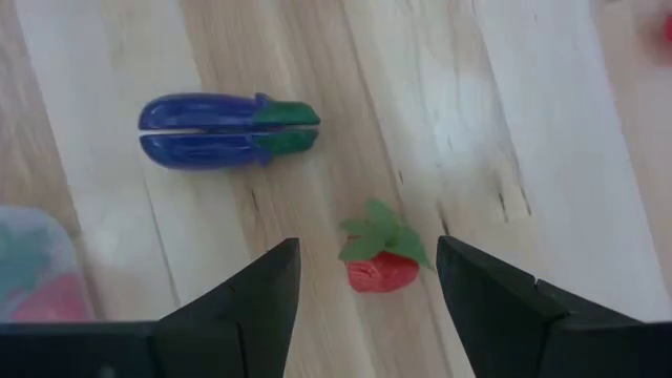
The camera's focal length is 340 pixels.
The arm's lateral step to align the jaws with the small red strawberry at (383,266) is 0.6 centimeters right.
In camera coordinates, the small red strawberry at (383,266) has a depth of 12.6 centimeters.
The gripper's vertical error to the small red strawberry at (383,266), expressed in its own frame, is 1.4 centimeters down.
